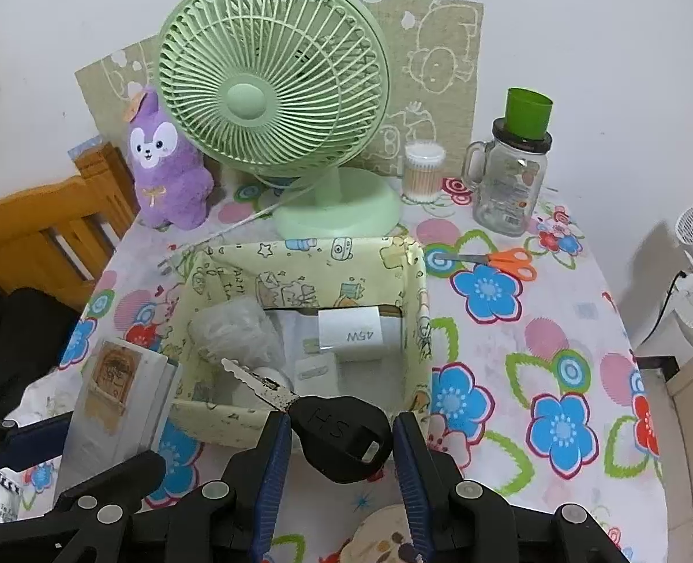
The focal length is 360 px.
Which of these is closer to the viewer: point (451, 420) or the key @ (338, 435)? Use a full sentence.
Comparing point (451, 420) with the key @ (338, 435), the nearer to the camera is the key @ (338, 435).
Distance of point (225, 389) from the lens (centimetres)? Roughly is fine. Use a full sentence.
In camera coordinates, point (225, 389) has a depth of 31 cm.
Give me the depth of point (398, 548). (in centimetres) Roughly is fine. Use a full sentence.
From where the picture was taken, point (398, 548) is about 21 cm away.
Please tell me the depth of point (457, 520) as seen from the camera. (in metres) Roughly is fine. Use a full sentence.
In camera coordinates, point (457, 520) has a depth of 0.06 m.
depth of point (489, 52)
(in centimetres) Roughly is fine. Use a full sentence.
In this image, the depth of point (489, 52) is roughly 38 cm.
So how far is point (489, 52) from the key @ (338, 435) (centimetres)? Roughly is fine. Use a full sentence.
The estimated distance from the key @ (338, 435) to point (489, 52) is 50 cm.
